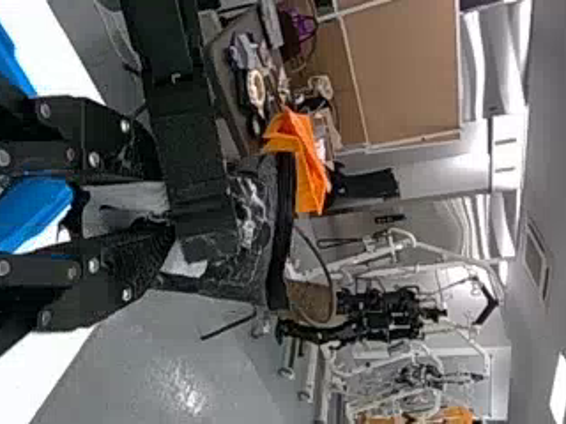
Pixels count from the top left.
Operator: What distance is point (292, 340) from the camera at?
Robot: 3.48 m.
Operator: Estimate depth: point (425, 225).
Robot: 4.88 m.
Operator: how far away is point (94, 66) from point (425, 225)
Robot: 4.20 m.
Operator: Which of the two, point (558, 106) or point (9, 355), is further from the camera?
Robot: Point (558, 106).
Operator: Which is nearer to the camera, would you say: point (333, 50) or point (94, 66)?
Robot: Point (94, 66).
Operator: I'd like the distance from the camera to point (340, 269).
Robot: 3.75 m.
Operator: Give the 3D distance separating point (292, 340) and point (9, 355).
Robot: 3.23 m.
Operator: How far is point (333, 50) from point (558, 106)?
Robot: 2.19 m.
